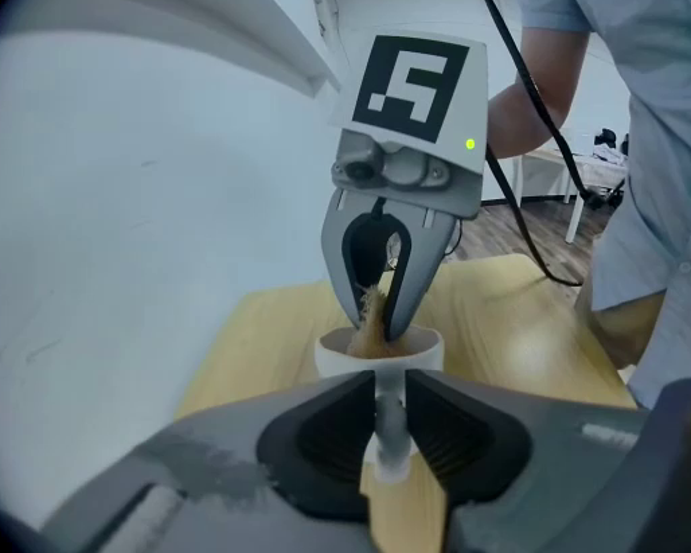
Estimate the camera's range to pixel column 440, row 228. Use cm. approx. 11.8 cm
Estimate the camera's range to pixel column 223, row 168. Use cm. approx. 44.5 cm
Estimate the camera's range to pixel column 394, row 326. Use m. approx. 0.143 m
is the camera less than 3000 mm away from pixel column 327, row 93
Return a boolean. true
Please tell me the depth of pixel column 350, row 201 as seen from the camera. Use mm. approx. 147 mm
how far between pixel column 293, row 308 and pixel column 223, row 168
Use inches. approx. 15.4 in
